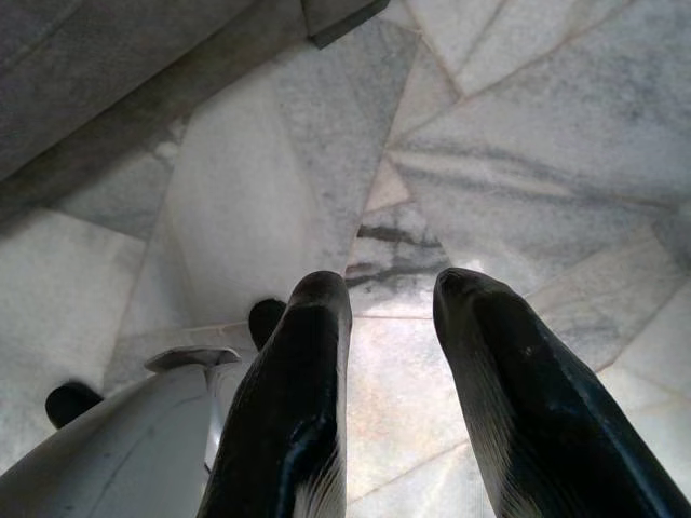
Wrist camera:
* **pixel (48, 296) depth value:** 0.66 m.
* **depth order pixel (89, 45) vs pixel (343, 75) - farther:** Pixel (343, 75).
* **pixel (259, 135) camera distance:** 0.66 m.
